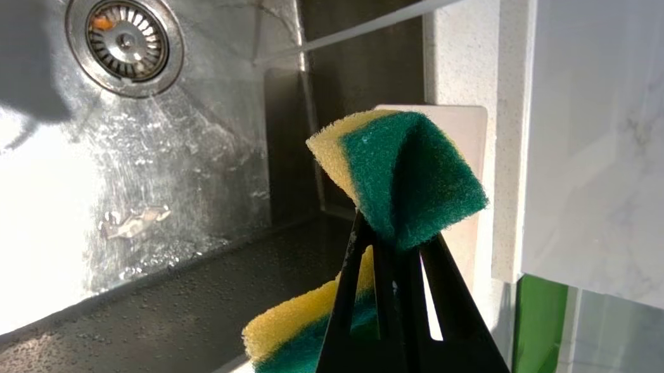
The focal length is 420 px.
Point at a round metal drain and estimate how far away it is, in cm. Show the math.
Location: (125, 43)
Edges: (71, 46), (182, 46)
Apparent span = 182 - 71 = 111 px
Physical span ≈ 11.3 cm
Depth = focal length × physical span / apparent span = 420 × 11.3 / 111 = 42.8 cm
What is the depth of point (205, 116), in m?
0.52
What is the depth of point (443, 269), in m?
0.10
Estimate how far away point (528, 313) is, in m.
0.88
